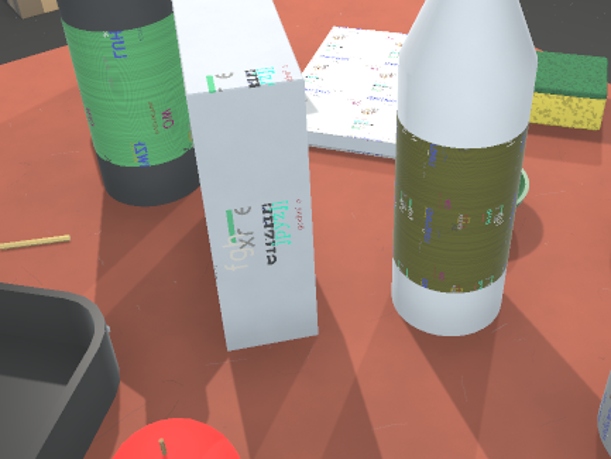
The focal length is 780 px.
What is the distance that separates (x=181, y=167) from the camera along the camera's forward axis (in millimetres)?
634

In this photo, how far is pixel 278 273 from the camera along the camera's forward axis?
1.589ft

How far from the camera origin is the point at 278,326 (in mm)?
514

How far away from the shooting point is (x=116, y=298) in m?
0.564

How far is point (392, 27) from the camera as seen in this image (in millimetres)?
876

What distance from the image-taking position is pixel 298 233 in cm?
46.7

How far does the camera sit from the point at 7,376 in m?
0.509

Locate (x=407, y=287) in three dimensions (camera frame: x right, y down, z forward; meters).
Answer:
(0.067, 0.038, 0.513)

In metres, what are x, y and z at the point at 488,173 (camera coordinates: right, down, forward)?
(0.103, -0.032, 0.436)

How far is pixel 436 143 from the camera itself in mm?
428

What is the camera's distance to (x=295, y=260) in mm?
480

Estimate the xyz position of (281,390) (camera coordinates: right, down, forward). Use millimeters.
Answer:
(-15, 100, 493)
